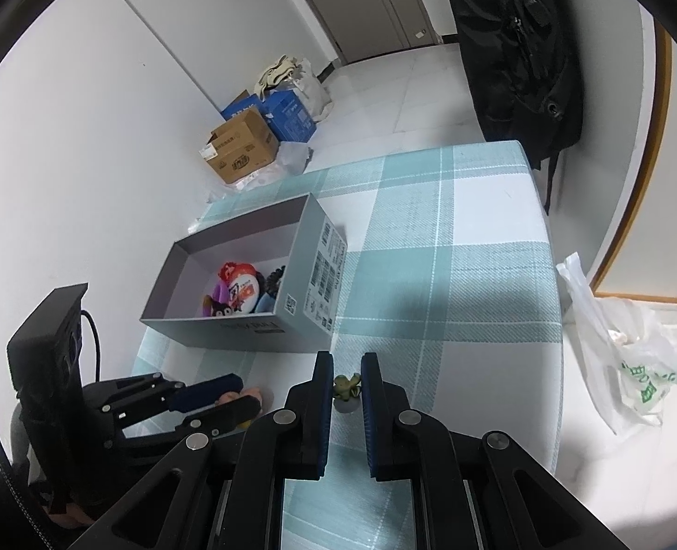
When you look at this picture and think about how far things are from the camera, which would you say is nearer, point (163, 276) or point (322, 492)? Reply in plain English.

That would be point (322, 492).

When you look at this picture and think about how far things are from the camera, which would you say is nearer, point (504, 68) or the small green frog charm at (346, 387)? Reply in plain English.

That would be the small green frog charm at (346, 387).

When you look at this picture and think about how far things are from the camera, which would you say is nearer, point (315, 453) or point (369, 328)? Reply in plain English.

That would be point (315, 453).

